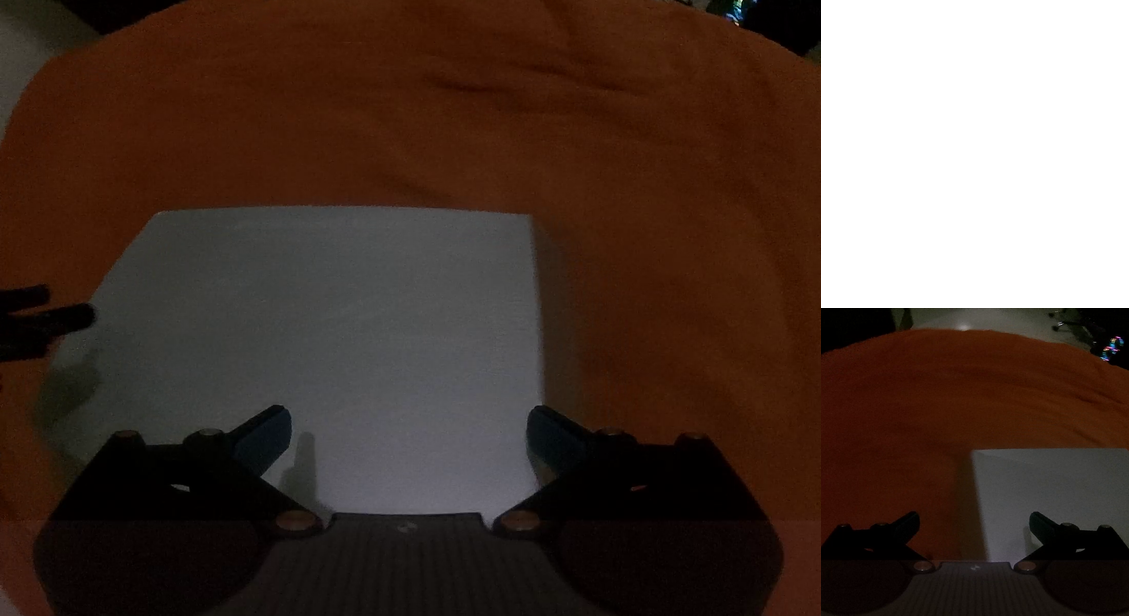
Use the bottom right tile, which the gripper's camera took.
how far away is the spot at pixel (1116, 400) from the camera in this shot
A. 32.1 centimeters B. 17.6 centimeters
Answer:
A.
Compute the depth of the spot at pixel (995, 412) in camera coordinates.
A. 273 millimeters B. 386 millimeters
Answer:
A.
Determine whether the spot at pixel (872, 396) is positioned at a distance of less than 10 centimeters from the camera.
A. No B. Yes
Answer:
A.
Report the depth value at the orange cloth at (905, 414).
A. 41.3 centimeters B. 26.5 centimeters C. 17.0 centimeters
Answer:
B.
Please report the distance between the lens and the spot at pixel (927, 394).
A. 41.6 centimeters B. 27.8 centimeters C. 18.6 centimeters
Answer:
B.
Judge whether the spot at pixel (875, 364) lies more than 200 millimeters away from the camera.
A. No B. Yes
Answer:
B.
